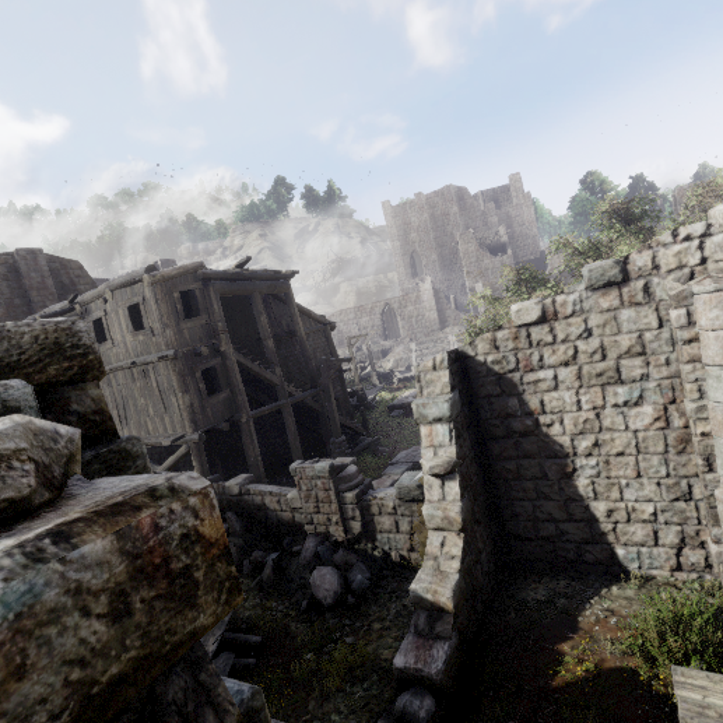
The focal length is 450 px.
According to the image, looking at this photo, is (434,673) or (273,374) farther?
(273,374)

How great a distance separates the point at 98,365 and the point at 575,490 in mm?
9118

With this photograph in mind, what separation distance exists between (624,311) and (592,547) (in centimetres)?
496

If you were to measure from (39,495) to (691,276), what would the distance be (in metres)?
9.37

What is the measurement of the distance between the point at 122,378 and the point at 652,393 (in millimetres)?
16396

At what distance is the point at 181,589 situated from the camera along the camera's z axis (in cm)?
122

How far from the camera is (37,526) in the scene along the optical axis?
3.78ft

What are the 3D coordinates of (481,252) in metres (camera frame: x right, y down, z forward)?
(14.99, -13.54, 54.96)

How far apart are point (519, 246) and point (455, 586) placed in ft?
205

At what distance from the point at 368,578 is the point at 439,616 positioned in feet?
11.9

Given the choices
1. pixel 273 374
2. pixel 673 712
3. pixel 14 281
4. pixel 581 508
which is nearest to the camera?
pixel 673 712

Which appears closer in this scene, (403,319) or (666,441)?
(666,441)

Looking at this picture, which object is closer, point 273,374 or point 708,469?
point 708,469

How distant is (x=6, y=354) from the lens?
2.81 m

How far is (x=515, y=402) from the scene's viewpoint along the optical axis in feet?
31.2

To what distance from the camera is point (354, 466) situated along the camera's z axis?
41.3 ft

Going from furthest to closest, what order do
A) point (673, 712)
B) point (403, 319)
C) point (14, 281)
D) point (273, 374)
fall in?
point (403, 319)
point (14, 281)
point (273, 374)
point (673, 712)

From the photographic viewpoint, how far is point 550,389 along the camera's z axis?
29.9ft

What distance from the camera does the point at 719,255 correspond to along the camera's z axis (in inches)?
291

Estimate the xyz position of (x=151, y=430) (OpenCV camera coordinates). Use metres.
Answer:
(-7.46, 2.44, 16.20)

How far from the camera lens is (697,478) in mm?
8146

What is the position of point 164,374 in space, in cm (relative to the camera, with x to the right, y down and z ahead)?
(-665, 42, 1533)

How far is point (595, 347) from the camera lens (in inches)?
337
